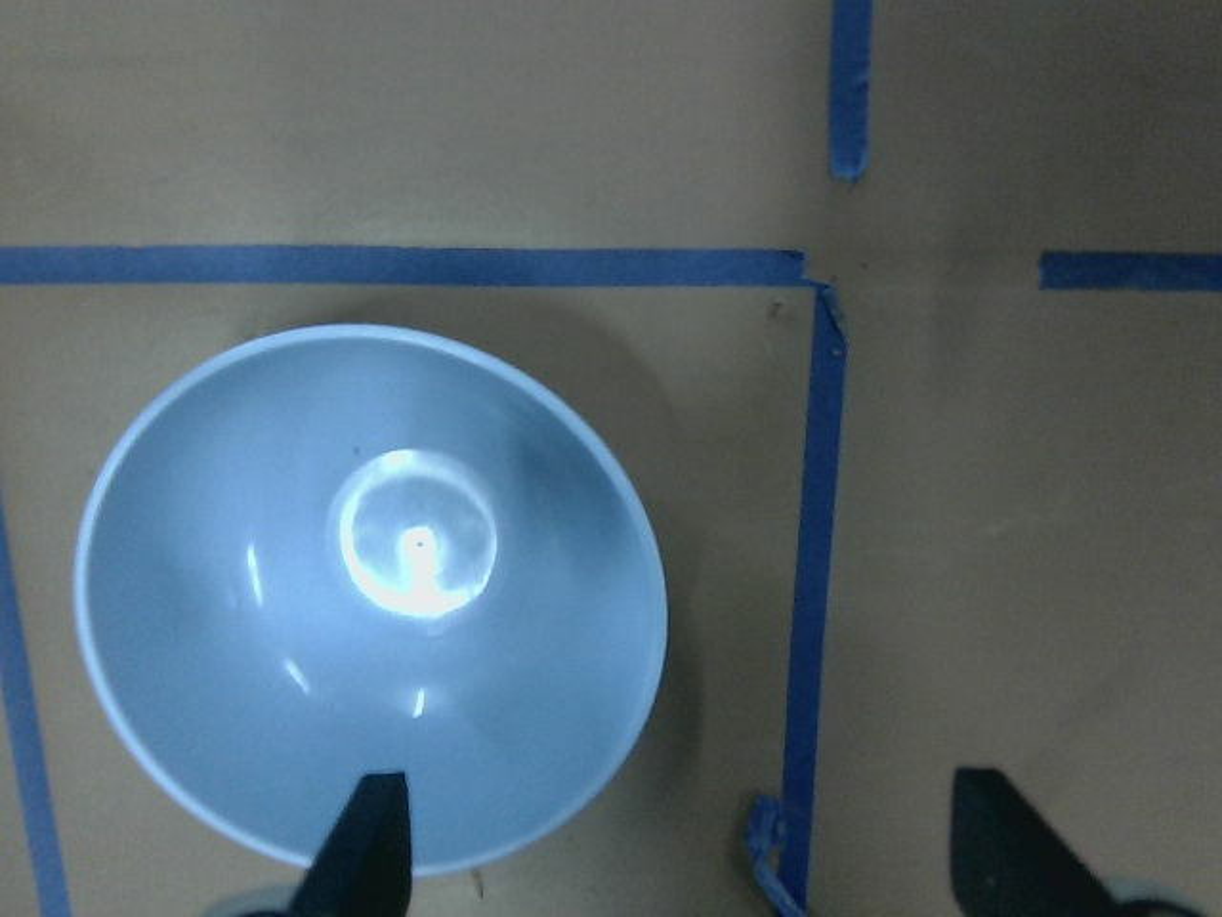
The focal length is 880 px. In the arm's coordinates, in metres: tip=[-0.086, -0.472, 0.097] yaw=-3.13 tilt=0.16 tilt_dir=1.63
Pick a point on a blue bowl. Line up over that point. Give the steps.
Blue bowl: at (363, 554)
Going straight down, the gripper lands at: (667, 654)
Gap right in the picture ≈ -0.084 m
Gap up in the picture ≈ 0.006 m
Picture right, in the arm's axes = (cos(yaw), sin(yaw)) = (cos(-3.13), sin(-3.13)) = (-1.000, -0.012)
Picture up, in the arm's axes = (-sin(yaw), cos(yaw)) = (0.012, -1.000)
Move = gap right * picture right + gap up * picture up = -0.084 * (-1.000, -0.012) + 0.006 * (0.012, -1.000) = (0.084, -0.005) m
New position = tip + move = (-0.086, -0.472) + (0.084, -0.005) = (-0.002, -0.477) m
Distance to move = sqrt(0.084^2 + (-0.005)^2) = 0.084 m
Lined up before the move (within 0.02 m)? 0.084 >= 0.02, so no
